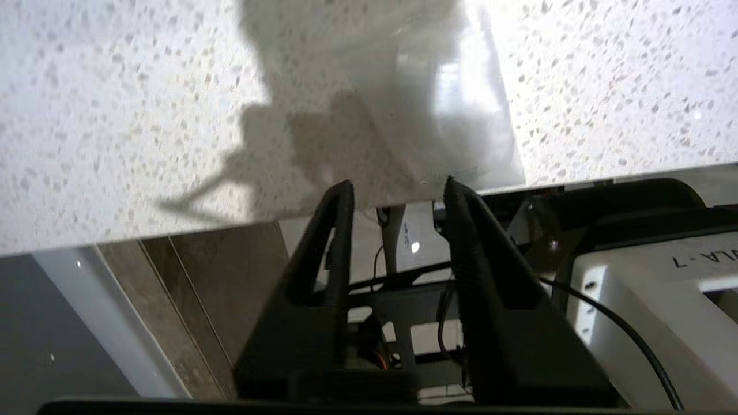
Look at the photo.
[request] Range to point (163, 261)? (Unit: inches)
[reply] about 22.9 in
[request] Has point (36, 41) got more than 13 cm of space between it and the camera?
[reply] yep
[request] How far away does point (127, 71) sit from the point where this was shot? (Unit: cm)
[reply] about 17.3 cm
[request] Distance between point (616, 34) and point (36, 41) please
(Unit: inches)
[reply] about 10.3 in
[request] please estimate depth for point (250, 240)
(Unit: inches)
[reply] about 38.2 in
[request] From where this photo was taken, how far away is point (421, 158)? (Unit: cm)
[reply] about 19.8 cm
